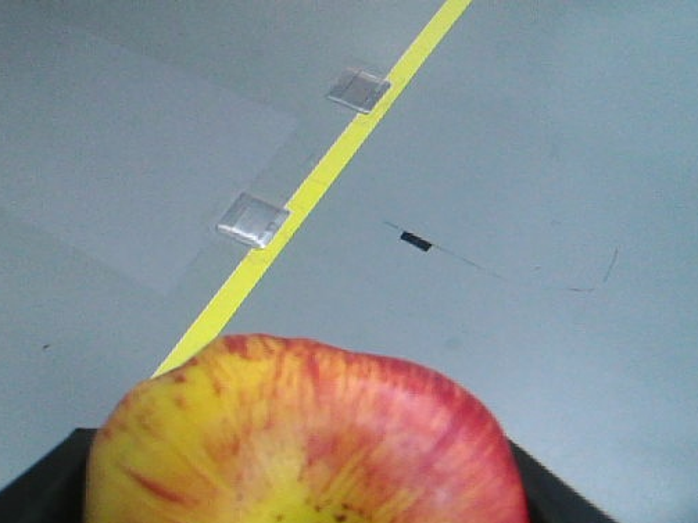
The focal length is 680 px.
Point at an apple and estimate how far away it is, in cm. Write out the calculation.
Position in the image: (307, 502)
Opposite edges: (85, 500), (525, 500)
Apparent size = 525 - 85 = 440 px
Physical size ≈ 6.1 cm
Distance from the camera = focal length * physical size / apparent size = 680 * 6.1 / 440 = 9.4 cm
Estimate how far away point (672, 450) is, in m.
1.158
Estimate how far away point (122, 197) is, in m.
1.480
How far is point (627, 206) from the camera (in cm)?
142.6
